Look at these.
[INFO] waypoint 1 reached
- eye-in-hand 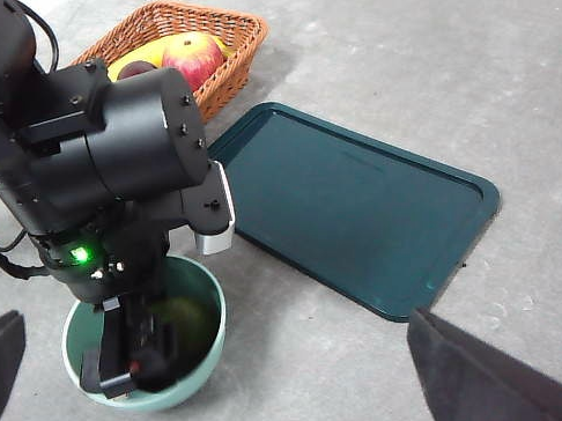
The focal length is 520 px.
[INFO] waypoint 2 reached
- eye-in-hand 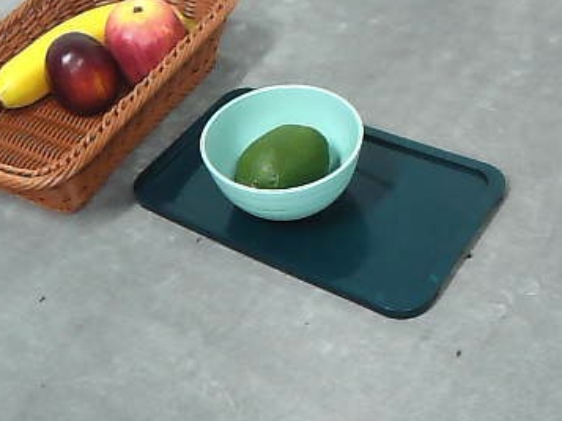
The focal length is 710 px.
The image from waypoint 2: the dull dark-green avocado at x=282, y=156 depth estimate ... 51.6 cm
